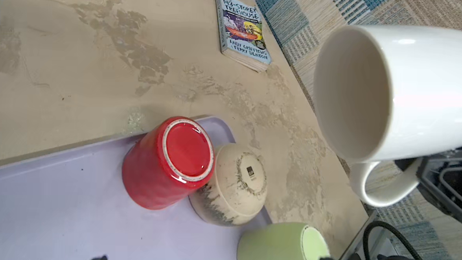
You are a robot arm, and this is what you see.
1. Rotating the image by a half turn, which half holds the lilac tray seen at [17, 224], left or right?
Right
2. Seen from the camera, does reaching the red mug seen at [169, 161] from its right put the hand between the cup seen at [415, 91] and the red mug seen at [169, 161]?
Yes
3. Taking error as where the robot ended minus where it should be, in image x increasing rightward: if it should be at the red mug seen at [169, 161] but ended at the cup seen at [415, 91], is the error negative or positive?
Positive
4. For someone standing behind the camera and looking the same way, is the lilac tray seen at [17, 224] to their right or left?
Left
